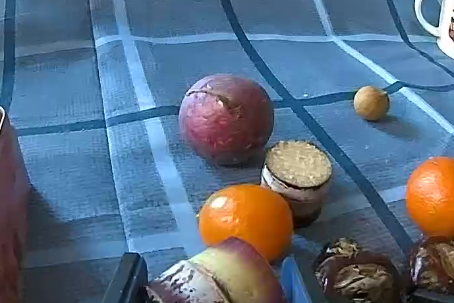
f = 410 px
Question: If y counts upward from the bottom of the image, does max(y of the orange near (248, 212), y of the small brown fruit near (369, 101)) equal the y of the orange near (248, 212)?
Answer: No.

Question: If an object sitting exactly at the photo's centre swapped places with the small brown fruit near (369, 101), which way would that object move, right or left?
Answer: Right.

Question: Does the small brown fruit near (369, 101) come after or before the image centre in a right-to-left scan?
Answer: Before.

